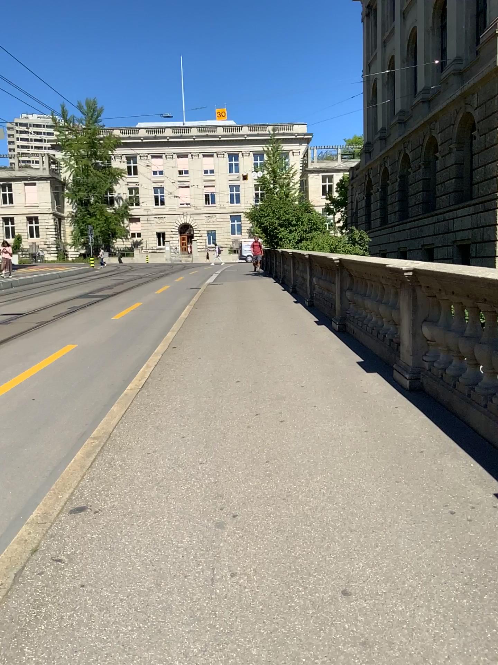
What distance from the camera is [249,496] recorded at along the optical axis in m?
2.99

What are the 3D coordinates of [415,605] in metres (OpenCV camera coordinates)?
(0.61, 1.01, 2.03)

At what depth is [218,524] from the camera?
270 cm

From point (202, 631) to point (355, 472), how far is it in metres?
1.43

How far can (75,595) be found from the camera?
2.23 metres

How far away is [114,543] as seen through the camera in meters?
2.59

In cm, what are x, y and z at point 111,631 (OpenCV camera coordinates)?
(-50, 109, 200)

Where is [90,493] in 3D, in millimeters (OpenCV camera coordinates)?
(-883, 902, 3068)

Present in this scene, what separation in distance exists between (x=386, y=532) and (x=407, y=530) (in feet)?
0.32

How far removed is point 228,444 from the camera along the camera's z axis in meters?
3.63

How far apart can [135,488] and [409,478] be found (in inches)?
60.1

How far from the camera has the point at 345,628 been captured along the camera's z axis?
6.37 feet

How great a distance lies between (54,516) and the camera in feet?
9.42

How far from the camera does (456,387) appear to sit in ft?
13.0

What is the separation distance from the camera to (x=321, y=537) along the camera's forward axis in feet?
8.28
